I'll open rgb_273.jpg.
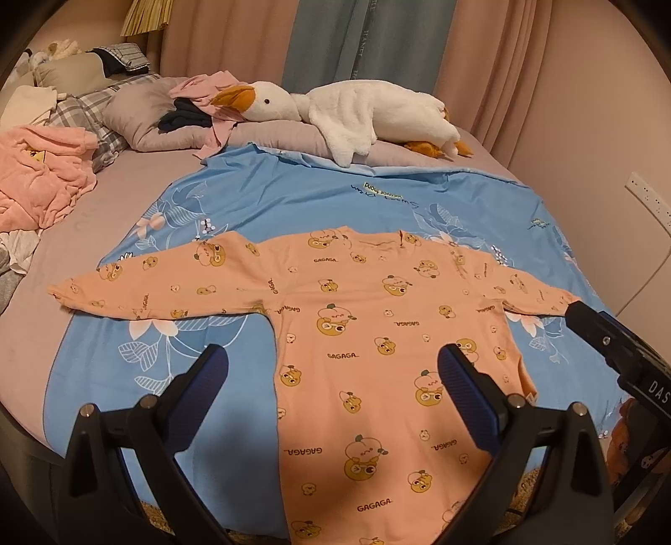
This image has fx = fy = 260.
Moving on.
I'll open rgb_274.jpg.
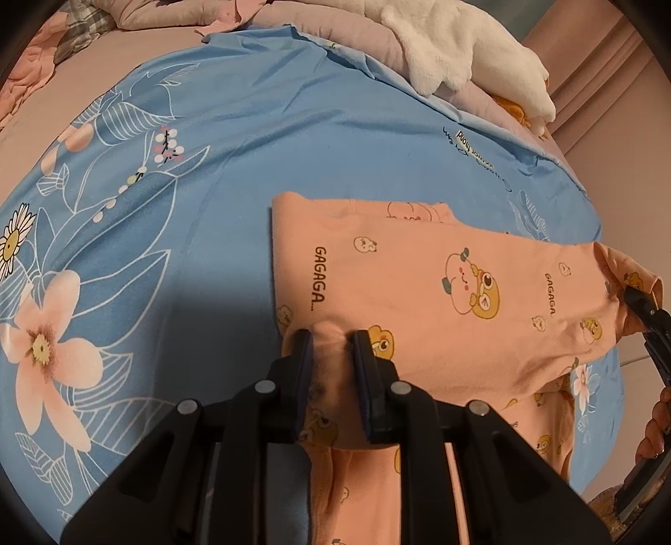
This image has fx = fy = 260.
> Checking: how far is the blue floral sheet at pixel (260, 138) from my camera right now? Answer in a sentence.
The distance between the lens and the blue floral sheet at pixel (260, 138) is 17.0 cm.
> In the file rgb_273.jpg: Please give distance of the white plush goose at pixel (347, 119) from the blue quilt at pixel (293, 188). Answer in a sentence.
The vector from the white plush goose at pixel (347, 119) to the blue quilt at pixel (293, 188) has a length of 30.5 cm.
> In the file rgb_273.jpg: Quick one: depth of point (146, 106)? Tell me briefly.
Point (146, 106) has a depth from the camera of 53.2 cm.
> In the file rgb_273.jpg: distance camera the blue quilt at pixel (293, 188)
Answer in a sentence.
Looking through the camera, the blue quilt at pixel (293, 188) is about 51.2 cm away.
